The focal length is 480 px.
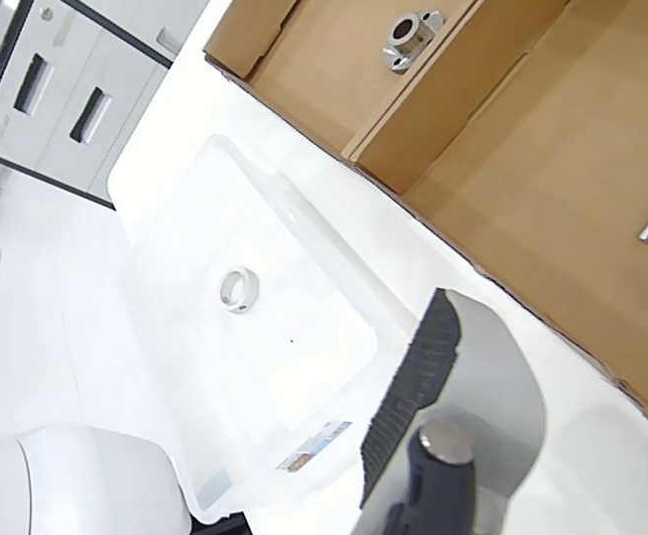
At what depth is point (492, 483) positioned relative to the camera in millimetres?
87

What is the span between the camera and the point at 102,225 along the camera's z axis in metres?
2.542

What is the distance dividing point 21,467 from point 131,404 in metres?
1.647

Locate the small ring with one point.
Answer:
(241,290)

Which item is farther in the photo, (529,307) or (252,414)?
(252,414)

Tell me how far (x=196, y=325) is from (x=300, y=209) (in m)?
0.191

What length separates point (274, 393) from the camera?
44.3 centimetres

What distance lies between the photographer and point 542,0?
375 millimetres

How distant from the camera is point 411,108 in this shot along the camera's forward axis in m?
0.373

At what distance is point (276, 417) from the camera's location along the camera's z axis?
1.425ft

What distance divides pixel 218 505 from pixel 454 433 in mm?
293

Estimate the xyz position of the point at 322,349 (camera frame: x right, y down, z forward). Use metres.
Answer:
(-0.007, 0.072, 0.424)

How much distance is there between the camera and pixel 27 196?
11.972 feet

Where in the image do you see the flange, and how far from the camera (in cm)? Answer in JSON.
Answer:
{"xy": [409, 40], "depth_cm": 44.6}

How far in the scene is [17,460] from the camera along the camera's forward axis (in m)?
0.410

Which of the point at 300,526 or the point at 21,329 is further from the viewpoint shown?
the point at 21,329

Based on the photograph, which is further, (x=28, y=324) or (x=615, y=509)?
(x=28, y=324)

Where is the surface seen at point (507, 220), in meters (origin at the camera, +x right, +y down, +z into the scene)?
(0.119, -0.031, 0.364)

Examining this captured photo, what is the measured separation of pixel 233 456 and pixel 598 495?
302 millimetres
